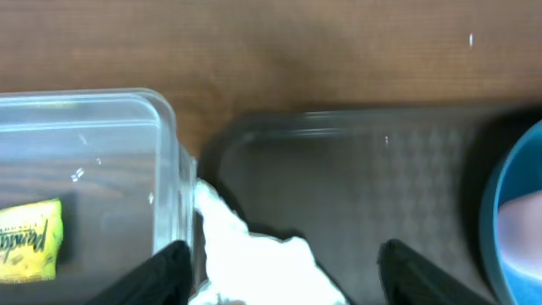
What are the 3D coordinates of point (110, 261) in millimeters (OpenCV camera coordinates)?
(-125, 85, 244)

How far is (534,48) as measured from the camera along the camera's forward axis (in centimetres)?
28.7

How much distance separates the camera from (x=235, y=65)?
28.8 centimetres

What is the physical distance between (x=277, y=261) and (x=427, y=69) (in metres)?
0.223

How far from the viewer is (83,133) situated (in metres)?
0.236

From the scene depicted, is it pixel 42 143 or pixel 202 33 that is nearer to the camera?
pixel 42 143

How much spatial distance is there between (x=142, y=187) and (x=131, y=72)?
110 mm

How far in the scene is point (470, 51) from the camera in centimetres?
28.7

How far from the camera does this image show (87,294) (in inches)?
9.36

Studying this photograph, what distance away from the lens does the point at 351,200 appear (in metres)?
0.251

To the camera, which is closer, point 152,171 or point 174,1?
point 152,171

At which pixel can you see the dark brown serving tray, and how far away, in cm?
(375, 167), 25.8 cm

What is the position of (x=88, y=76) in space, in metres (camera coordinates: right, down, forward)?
(-0.169, -0.071, 0.289)

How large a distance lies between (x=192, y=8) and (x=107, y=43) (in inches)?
3.48

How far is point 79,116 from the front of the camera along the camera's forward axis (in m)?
0.197

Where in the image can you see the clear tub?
[164, 167]

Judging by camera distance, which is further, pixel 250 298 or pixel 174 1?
pixel 174 1

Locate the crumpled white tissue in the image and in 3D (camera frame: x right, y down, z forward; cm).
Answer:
[263, 261], at (-0.6, 8.0, 22.6)

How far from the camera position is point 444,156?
0.259m

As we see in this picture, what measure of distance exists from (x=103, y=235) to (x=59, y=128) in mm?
90
